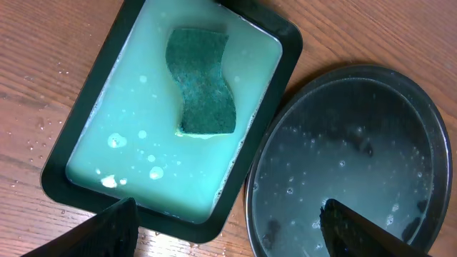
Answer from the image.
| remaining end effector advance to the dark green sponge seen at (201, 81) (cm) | 18 |
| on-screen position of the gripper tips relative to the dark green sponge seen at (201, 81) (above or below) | below |
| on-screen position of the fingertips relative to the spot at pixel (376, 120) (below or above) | below |
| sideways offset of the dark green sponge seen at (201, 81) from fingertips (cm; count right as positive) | -3 |
